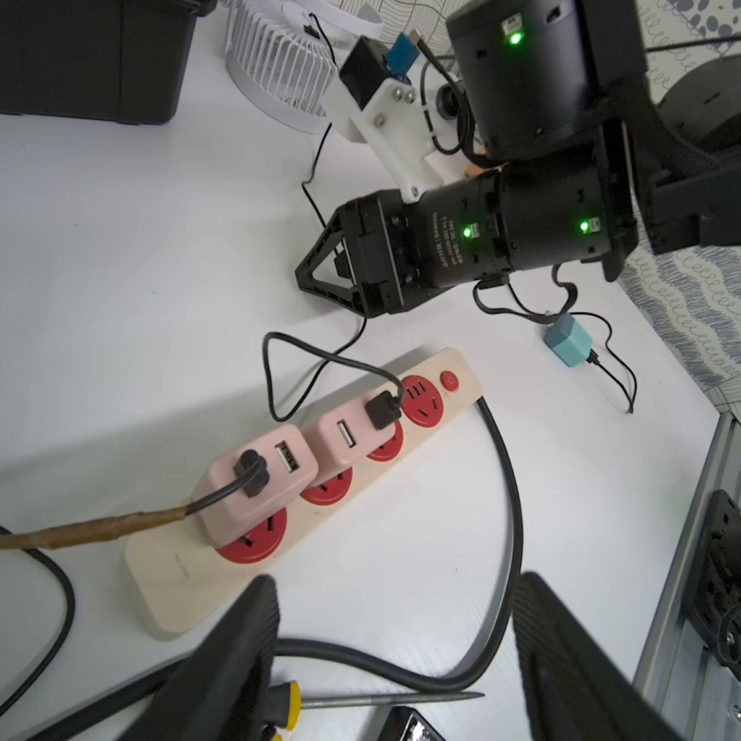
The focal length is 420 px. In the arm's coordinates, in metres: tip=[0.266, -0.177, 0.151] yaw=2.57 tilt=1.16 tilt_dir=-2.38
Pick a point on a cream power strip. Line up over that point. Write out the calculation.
Cream power strip: at (184, 575)
Where the gripper would land: (255, 642)
Error right in the picture ~ -0.039 m
Error up in the picture ~ 0.019 m
Picture right, in the arm's axes = (cos(yaw), sin(yaw)) = (cos(2.57), sin(2.57)) = (-0.841, 0.541)
Picture up, in the arm's axes = (-sin(yaw), cos(yaw)) = (-0.541, -0.841)
Move = error right * picture right + error up * picture up = -0.039 * (-0.841, 0.541) + 0.019 * (-0.541, -0.841) = (0.023, -0.037) m
Goal = tip + move = (0.266, -0.177) + (0.023, -0.037) = (0.289, -0.214) m
Distance to move = sqrt(0.023**2 + (-0.037)**2) = 0.044 m
Lined up to begin with (within 0.02 m)? 0.044 >= 0.02, so no
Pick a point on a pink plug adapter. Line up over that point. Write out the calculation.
Pink plug adapter: at (344, 436)
Where the gripper would land: (255, 642)
Error right in the picture ~ 0.008 m
Error up in the picture ~ 0.069 m
Picture right, in the arm's axes = (cos(yaw), sin(yaw)) = (cos(2.57), sin(2.57)) = (-0.841, 0.541)
Picture up, in the arm's axes = (-sin(yaw), cos(yaw)) = (-0.541, -0.841)
Move = error right * picture right + error up * picture up = 0.008 * (-0.841, 0.541) + 0.069 * (-0.541, -0.841) = (-0.044, -0.054) m
Goal = tip + move = (0.266, -0.177) + (-0.044, -0.054) = (0.222, -0.231) m
Distance to move = sqrt((-0.044)**2 + (-0.054)**2) = 0.070 m
Lined up to begin with (within 0.02 m)? 0.070 >= 0.02, so no
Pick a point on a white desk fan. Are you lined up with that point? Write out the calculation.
White desk fan: at (283, 70)
Where the gripper would land: (255, 642)
Error right in the picture ~ -0.068 m (measured in the arm's xy plane; from this camera angle, the point appears right of the landing spot)
Error up in the picture ~ 0.409 m
Picture right, in the arm's axes = (cos(yaw), sin(yaw)) = (cos(2.57), sin(2.57)) = (-0.841, 0.541)
Picture up, in the arm's axes = (-sin(yaw), cos(yaw)) = (-0.541, -0.841)
Move = error right * picture right + error up * picture up = -0.068 * (-0.841, 0.541) + 0.409 * (-0.541, -0.841) = (-0.164, -0.381) m
Goal = tip + move = (0.266, -0.177) + (-0.164, -0.381) = (0.102, -0.558) m
Distance to move = sqrt((-0.164)**2 + (-0.381)**2) = 0.415 m
Lined up (within 0.02 m)? 0.415 >= 0.02, so no
